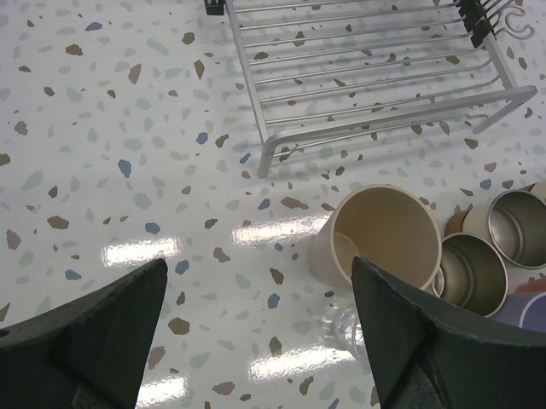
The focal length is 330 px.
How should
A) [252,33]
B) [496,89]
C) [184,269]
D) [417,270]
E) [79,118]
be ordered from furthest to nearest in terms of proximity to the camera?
[496,89]
[252,33]
[79,118]
[184,269]
[417,270]

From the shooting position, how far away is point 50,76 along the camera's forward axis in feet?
1.209

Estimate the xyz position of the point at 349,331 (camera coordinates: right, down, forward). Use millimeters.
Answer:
(75, 130, 348)

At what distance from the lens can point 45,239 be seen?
327 millimetres

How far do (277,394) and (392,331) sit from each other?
0.270 meters

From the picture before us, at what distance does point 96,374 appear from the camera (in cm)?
8.7

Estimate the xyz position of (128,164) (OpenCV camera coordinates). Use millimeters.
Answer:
(-162, -47, 357)

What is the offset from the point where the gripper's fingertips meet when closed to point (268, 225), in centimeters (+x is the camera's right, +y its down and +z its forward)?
(-0.3, -0.5, 21.5)

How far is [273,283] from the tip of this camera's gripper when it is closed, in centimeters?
20.8

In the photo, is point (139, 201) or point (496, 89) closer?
point (139, 201)

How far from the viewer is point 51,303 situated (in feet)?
1.030

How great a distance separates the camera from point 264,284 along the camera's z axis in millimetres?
347

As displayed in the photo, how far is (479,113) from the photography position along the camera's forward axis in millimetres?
443

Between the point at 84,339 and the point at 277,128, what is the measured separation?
1.115 feet

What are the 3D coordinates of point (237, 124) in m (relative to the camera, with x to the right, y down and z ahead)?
(-0.048, -0.096, 0.387)

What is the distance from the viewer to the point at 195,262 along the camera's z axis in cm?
34.3

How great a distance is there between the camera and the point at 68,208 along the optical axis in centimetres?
33.7

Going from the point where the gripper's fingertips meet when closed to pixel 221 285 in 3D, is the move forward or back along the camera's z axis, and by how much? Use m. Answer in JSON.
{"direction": "forward", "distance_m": 0.193}

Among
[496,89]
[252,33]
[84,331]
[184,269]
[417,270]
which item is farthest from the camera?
[496,89]

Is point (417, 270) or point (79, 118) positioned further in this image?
point (79, 118)

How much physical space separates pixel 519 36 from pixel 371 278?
56.6 cm

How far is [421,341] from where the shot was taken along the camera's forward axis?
0.079 metres

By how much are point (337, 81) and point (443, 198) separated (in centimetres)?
19.6

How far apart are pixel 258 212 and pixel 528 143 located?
0.378m

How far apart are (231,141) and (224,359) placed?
0.231m

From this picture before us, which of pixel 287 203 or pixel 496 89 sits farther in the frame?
pixel 496 89

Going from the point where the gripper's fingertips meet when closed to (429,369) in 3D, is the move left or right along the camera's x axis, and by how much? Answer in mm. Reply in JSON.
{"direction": "right", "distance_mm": 43}
